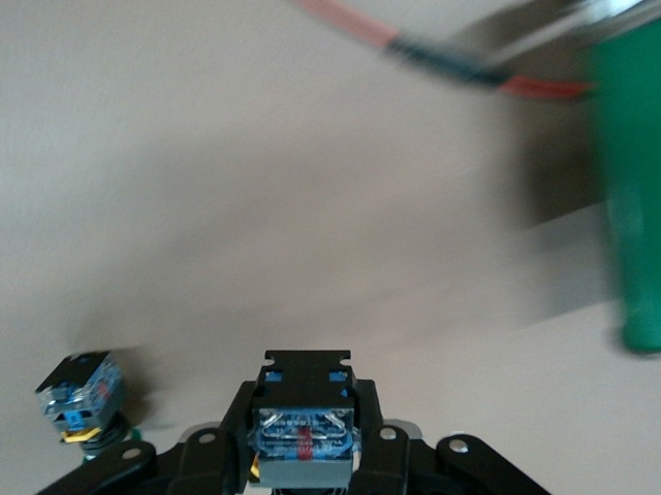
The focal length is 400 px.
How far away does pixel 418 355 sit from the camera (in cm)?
27.4

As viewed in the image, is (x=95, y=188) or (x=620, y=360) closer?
(x=95, y=188)

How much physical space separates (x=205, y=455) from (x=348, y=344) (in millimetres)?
168

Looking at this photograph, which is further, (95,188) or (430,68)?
(95,188)

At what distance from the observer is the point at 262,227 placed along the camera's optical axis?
0.757 feet

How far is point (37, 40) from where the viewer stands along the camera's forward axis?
7.35 inches

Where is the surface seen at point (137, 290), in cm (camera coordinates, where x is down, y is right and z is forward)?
(2.4, -12.1, 24.6)

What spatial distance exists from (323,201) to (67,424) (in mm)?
209

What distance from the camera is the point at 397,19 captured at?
188mm

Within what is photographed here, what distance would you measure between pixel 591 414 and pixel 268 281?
26.8cm

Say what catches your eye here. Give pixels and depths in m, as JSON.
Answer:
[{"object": "dark blue-black button", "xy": [307, 434], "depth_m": 0.137}]

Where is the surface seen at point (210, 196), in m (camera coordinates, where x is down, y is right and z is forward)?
(-0.031, -0.068, 0.222)

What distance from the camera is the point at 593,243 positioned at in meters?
0.241

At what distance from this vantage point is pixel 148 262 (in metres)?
0.237

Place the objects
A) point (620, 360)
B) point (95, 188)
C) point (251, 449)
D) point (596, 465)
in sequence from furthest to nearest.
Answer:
point (596, 465) > point (620, 360) > point (95, 188) > point (251, 449)

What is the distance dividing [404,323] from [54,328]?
0.226 metres

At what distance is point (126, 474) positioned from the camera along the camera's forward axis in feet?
0.327

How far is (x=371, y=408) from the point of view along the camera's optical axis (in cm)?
13.5
